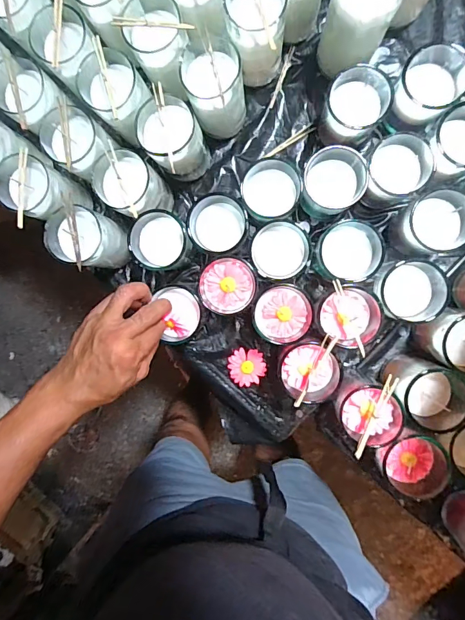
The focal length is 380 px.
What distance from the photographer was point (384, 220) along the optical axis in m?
0.515

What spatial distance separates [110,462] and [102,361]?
1092 mm

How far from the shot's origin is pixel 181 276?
54.4cm

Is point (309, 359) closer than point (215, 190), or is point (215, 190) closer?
point (309, 359)

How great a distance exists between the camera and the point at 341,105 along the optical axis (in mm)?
481

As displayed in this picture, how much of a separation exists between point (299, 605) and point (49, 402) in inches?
10.94

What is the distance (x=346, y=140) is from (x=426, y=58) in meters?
0.149

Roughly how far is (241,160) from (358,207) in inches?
6.70

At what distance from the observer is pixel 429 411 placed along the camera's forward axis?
484 millimetres

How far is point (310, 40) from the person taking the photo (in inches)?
19.38

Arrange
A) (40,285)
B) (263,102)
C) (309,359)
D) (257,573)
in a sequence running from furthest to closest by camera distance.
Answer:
(40,285) > (263,102) > (309,359) > (257,573)

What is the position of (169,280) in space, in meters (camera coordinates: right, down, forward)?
(-0.093, -0.045, 0.553)

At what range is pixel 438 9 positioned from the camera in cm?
48.4

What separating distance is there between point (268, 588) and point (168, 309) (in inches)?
10.36

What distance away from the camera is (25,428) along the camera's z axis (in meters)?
0.359

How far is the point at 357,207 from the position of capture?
51.4cm

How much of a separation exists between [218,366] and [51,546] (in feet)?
3.806

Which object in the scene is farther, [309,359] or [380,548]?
[380,548]

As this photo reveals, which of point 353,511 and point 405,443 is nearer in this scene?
point 405,443

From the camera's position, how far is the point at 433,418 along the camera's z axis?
19.09 inches

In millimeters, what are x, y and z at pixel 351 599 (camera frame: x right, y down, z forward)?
(136, 330, 471)

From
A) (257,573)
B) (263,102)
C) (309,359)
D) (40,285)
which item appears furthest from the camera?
(40,285)

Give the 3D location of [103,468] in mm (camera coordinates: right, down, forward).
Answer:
(-438, 527, 1313)
